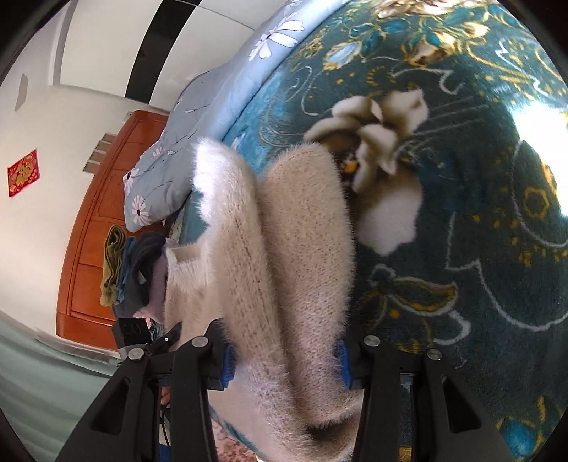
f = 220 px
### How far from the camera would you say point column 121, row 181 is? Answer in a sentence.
In camera coordinates, point column 121, row 181 has a depth of 105.6 cm.

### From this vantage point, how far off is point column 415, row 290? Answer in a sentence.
The distance from the camera to point column 415, row 290 is 9.7 cm.

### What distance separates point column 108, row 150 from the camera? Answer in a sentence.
In camera coordinates, point column 108, row 150 has a depth of 105.8 cm.

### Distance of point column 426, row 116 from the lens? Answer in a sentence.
Point column 426, row 116 sits 10.3 cm from the camera.

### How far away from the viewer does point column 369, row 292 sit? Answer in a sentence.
Point column 369, row 292 has a depth from the camera of 12.0 cm.

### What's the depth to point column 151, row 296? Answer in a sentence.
Point column 151, row 296 sits 46.3 cm from the camera.

